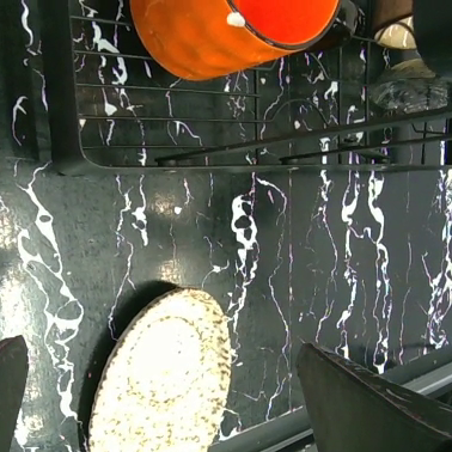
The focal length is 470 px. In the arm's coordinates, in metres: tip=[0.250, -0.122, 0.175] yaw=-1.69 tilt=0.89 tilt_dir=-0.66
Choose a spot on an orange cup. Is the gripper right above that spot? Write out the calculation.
Orange cup: pixel (197, 38)
Going straight down, the gripper lands at: (24, 290)
Offset right in the image ≈ 0.068 m
Offset up in the image ≈ 0.135 m
Image right, in the arm's axes = (cos(yaw), sin(yaw)) = (cos(-1.69), sin(-1.69)) = (-0.119, -0.993)
Image up, in the arm's axes = (-sin(yaw), cos(yaw)) = (0.993, -0.119)
Move = offset right × image right + offset up × image up = 0.068 × (-0.119, -0.993) + 0.135 × (0.993, -0.119) = (0.126, -0.084) m
New position = tip + move = (0.250, -0.122) + (0.126, -0.084) = (0.376, -0.206) m
Distance to move = √(0.126² + (-0.084)²) = 0.151 m
Lined up (within 0.02 m)? 0.151 ≥ 0.02, so no
